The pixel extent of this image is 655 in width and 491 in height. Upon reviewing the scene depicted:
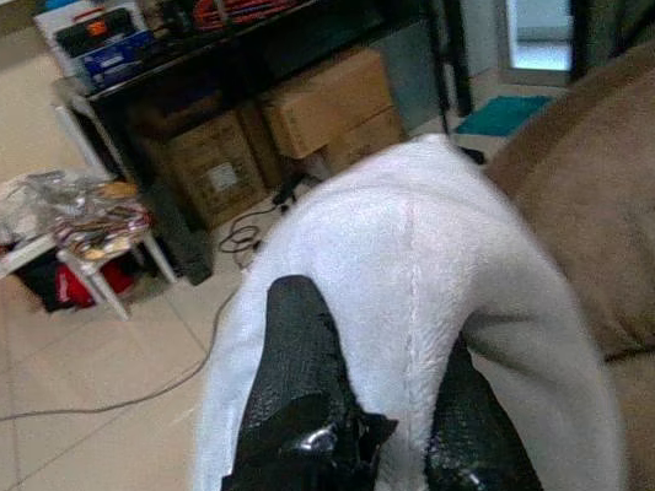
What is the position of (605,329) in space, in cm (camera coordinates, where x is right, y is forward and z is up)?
(31.7, 56.8, -9.6)

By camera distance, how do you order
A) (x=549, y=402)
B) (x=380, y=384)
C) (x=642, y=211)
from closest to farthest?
(x=380, y=384) → (x=549, y=402) → (x=642, y=211)

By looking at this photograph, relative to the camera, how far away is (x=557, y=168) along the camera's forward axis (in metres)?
0.532

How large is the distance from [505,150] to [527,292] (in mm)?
537

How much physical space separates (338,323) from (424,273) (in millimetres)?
14

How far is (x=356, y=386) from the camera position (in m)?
0.063

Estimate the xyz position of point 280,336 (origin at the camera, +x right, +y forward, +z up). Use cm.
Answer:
(-0.6, 6.6, -1.2)

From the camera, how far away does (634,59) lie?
0.550 m

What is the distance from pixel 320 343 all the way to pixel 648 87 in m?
0.589

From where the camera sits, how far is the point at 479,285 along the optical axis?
0.237 feet

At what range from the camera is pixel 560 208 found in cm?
52.9

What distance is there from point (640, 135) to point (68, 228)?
147.9 cm

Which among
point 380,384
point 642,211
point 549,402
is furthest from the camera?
point 642,211

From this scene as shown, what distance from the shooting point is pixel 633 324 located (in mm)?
567

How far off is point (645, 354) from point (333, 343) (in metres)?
0.653

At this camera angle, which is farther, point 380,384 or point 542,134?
point 542,134

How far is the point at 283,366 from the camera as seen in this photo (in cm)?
6.2

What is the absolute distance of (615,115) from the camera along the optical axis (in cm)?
52.4

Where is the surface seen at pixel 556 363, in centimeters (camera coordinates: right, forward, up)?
(4.5, 9.8, -2.4)

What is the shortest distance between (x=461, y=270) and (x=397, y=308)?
11 mm

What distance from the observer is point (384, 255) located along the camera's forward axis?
0.225ft

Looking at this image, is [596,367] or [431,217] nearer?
[431,217]

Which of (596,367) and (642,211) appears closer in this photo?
(596,367)
